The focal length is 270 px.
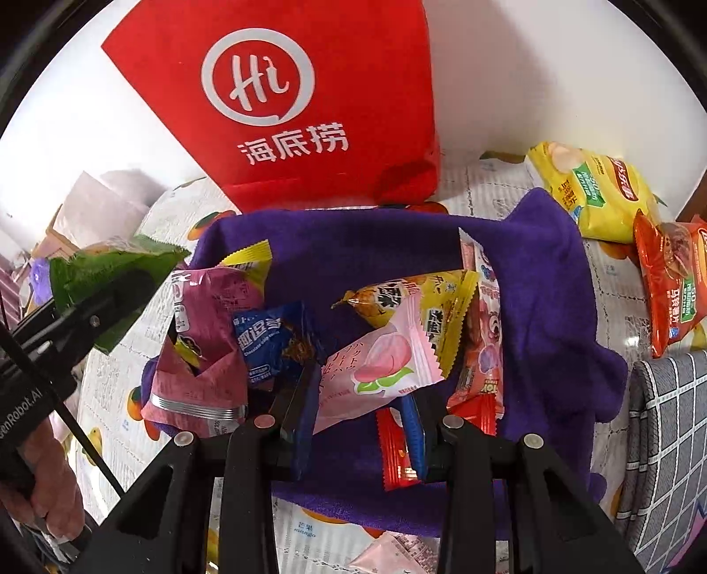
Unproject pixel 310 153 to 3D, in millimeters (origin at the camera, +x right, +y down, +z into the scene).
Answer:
(-39, -118, 193)

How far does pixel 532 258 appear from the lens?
17.0 cm

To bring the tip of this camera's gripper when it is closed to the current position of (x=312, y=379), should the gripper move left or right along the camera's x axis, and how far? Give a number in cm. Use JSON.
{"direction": "left", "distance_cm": 2.0}

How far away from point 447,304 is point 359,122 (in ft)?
0.449

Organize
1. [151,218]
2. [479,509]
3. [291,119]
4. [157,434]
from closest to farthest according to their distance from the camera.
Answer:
1. [479,509]
2. [291,119]
3. [157,434]
4. [151,218]

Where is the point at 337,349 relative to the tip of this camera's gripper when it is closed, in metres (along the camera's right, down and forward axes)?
(-0.017, -0.001, 0.064)

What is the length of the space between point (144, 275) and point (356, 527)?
0.650 ft

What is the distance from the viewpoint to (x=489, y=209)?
0.227 m

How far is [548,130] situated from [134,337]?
1.840 feet

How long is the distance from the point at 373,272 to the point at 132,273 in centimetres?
16.8

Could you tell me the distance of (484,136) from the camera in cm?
25.0

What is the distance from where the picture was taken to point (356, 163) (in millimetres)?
199

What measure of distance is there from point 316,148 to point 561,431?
10.49 inches

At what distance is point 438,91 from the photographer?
21.5cm

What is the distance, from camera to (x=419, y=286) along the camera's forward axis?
15.1cm

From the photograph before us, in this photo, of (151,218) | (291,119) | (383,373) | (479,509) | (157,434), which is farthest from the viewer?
(151,218)

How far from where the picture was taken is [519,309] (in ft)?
0.551

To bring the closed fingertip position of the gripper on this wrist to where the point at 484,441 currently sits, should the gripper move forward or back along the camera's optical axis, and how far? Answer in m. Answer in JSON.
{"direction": "back", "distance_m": 0.063}

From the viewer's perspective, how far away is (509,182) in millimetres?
238

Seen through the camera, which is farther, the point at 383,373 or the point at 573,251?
the point at 573,251

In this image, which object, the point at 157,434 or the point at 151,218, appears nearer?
the point at 157,434

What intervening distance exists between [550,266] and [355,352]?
15.5 cm

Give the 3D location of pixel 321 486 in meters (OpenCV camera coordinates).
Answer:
(-0.023, 0.117, 0.140)

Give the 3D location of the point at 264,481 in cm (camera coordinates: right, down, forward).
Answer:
(-2.5, 4.8, 5.7)

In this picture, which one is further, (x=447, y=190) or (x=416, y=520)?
(x=447, y=190)

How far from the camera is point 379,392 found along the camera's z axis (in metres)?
0.098

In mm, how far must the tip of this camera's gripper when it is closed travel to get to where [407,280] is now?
61
